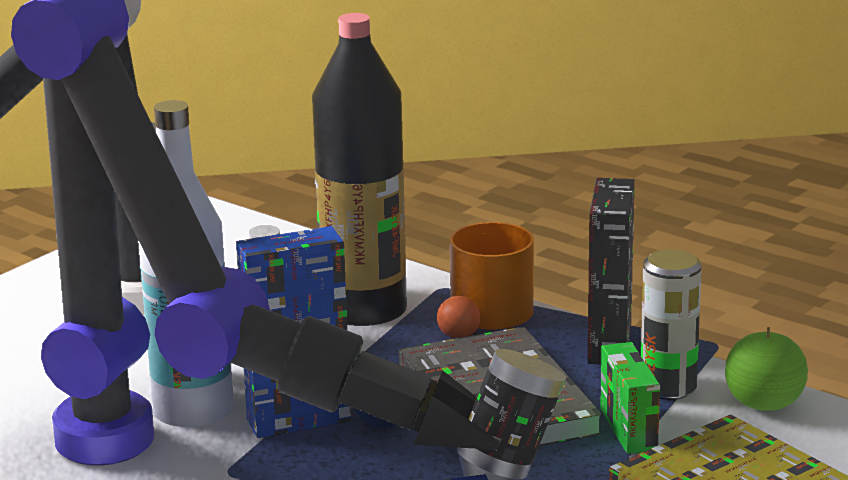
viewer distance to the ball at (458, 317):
2.05 meters.
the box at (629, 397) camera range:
1.84 meters.
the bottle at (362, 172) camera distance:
2.04 meters.
